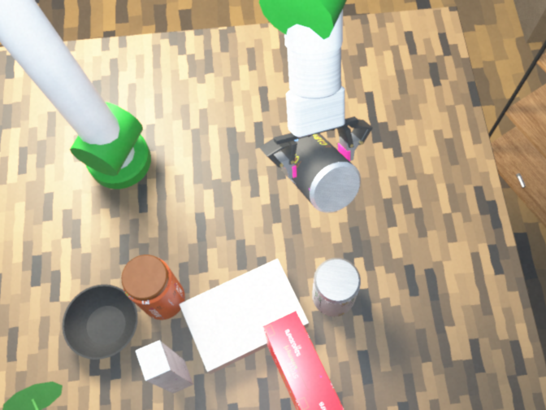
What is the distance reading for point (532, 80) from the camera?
222.7 cm

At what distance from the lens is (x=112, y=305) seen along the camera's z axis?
108.0 cm

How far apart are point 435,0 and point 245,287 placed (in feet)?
5.714

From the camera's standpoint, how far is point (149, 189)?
1162mm

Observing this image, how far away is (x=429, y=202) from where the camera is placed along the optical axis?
113.4 cm

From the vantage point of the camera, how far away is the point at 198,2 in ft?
7.864

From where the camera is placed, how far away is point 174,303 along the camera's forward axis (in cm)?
102.1

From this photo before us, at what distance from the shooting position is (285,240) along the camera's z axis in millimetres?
1117

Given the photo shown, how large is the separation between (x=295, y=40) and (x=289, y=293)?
1.552 ft

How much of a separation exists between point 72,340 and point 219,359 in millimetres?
246

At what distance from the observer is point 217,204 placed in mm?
1147

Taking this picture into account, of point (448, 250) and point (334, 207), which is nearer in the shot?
point (334, 207)

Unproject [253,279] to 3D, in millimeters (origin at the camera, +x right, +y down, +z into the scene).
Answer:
(-32, 125, 1055)

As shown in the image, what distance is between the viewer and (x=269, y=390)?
1024 millimetres

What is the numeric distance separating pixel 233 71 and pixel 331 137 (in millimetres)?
244

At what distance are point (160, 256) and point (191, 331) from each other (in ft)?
0.521

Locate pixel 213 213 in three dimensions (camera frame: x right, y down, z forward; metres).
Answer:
(-0.108, 0.016, 1.140)

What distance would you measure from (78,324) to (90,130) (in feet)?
1.069

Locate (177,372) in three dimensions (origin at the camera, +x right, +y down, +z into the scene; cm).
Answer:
(-13.6, 24.0, 90.0)
